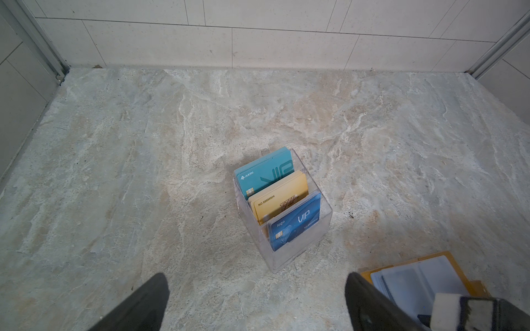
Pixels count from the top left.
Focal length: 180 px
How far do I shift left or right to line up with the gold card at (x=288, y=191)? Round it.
Right: 5 cm
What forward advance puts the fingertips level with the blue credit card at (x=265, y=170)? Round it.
17 cm
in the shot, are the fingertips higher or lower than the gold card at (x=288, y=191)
Lower
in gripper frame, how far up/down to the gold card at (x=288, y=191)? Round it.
Down: 4 cm
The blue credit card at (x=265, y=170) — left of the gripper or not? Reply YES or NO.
NO
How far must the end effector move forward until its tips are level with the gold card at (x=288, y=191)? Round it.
16 cm
